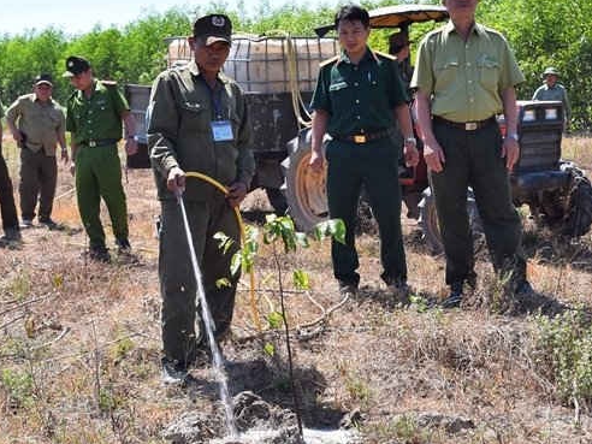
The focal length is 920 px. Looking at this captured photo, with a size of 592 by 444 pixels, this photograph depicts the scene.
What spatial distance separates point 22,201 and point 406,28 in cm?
502

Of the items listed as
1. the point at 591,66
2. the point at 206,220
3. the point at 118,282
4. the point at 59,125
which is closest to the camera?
the point at 206,220

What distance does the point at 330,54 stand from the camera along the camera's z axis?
914 centimetres

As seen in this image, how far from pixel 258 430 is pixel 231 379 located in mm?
809

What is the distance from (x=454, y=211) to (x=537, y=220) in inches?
103

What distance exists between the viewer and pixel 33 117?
1038 cm

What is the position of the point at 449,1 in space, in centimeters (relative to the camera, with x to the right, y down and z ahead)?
(91, -131, 553)

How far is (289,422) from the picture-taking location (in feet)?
13.2

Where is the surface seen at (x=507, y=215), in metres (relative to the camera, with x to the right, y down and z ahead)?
(1.31, -0.04, 5.79)

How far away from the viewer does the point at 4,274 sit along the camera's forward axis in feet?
24.3

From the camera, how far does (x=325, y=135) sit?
22.7 ft

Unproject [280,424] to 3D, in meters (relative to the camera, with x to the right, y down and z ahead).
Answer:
(-0.07, 0.89, 4.05)

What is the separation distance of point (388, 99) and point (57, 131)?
5.68 meters

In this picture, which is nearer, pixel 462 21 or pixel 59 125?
pixel 462 21

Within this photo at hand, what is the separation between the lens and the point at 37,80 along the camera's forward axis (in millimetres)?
10577

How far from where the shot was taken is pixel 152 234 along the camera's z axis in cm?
947

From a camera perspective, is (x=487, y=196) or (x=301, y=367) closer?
(x=301, y=367)

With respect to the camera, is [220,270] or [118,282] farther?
[118,282]

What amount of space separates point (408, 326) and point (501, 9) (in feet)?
63.2

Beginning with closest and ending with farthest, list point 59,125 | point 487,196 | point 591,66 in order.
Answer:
point 487,196 → point 59,125 → point 591,66

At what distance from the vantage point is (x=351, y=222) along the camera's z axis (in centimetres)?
622

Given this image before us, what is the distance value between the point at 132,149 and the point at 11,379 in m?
3.85

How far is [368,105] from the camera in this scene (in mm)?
5922
